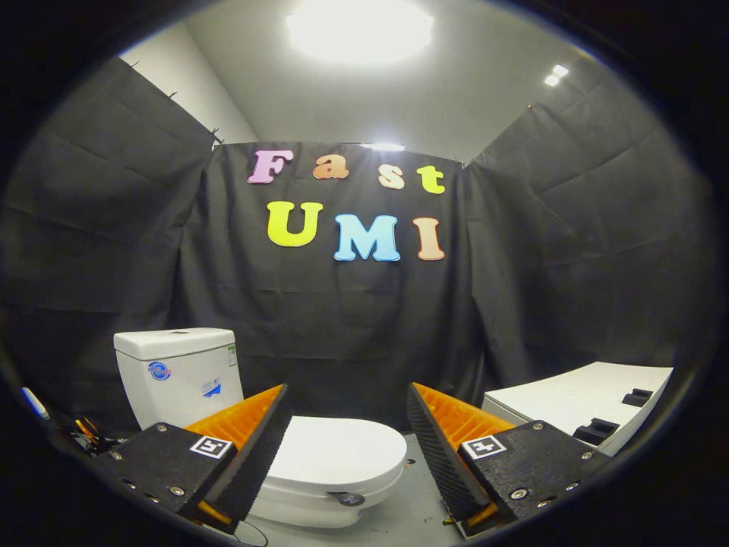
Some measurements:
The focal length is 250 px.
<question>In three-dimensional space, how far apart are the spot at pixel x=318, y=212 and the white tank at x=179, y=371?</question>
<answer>125 cm</answer>
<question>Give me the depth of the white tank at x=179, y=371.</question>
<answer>39 cm</answer>
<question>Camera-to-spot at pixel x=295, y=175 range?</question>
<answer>152 cm</answer>
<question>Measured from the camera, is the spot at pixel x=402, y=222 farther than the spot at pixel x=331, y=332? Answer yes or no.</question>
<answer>yes</answer>
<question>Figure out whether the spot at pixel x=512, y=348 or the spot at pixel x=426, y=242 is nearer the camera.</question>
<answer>the spot at pixel x=512, y=348</answer>
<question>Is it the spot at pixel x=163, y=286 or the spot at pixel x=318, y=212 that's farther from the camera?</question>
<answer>the spot at pixel x=318, y=212</answer>
